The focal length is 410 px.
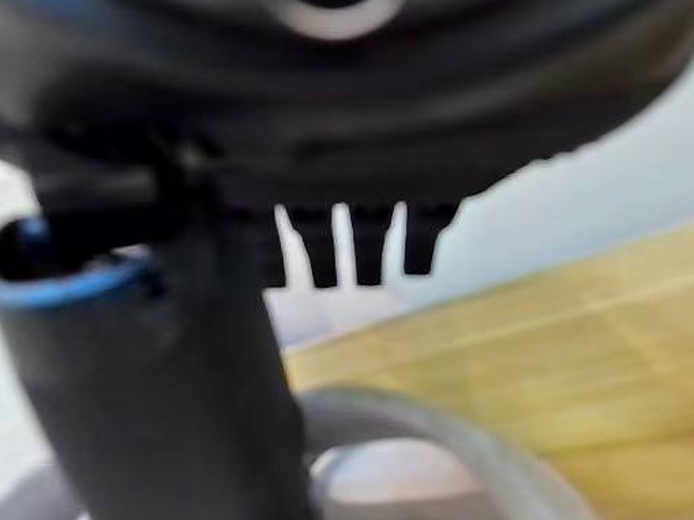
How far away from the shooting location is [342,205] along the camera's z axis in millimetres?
73

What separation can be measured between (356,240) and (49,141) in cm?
7.7

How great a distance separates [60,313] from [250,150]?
0.034 meters

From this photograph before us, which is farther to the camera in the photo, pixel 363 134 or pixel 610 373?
pixel 610 373

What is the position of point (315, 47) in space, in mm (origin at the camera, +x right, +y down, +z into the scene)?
(-3, -23, 45)

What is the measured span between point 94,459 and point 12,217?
40 millimetres

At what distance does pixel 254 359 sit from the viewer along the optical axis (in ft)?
0.253

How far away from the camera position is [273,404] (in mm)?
82

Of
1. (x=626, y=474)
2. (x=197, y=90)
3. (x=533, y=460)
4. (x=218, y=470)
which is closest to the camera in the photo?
(x=197, y=90)

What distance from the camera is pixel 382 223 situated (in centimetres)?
11.1

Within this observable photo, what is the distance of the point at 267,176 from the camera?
2.48 inches

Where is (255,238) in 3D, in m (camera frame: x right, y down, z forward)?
(-0.019, -0.004, 0.087)

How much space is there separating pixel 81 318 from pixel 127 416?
1.7cm

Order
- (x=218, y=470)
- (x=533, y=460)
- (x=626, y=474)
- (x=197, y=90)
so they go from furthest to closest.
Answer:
(x=626, y=474), (x=533, y=460), (x=218, y=470), (x=197, y=90)

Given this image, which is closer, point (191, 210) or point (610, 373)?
point (191, 210)

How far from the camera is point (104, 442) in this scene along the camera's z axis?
2.53 inches

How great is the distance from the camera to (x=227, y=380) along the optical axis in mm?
71

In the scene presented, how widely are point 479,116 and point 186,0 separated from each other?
3.4 cm

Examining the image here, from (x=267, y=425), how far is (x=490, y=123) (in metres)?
0.067

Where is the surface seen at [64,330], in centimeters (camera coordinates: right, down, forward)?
(-3.9, 1.0, 5.8)

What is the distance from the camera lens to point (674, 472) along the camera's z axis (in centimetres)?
11.4

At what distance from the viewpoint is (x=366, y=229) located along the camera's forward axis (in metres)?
0.114

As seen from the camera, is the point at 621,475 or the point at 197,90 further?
the point at 621,475
